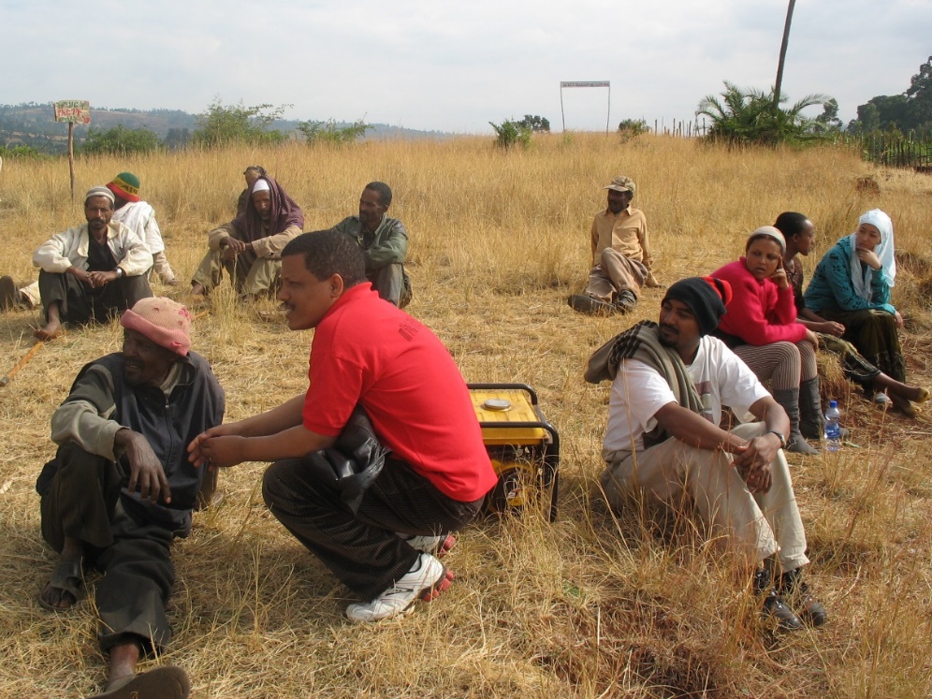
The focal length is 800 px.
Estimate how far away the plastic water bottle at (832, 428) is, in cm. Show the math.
Edges: (833, 398), (833, 452)
Real span ≈ 30.0 cm
Apparent span = 452 - 398 = 54 px
Depth = focal length × real span / apparent span = 800 × 30.0 / 54 = 444.4 cm
